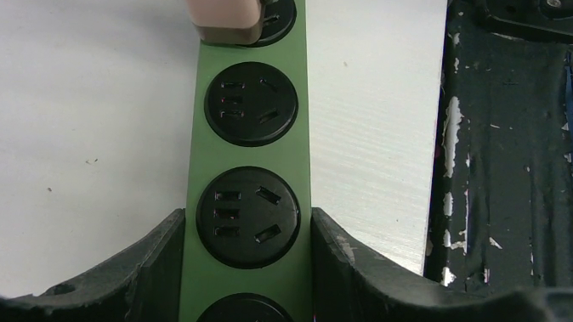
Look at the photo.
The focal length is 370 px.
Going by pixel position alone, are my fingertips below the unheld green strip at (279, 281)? No.
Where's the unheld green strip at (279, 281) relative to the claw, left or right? My answer: right.
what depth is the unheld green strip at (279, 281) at Roughly 12.4 centimetres.
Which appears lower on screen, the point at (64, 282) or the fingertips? In the photo, the point at (64, 282) appears lower than the fingertips.
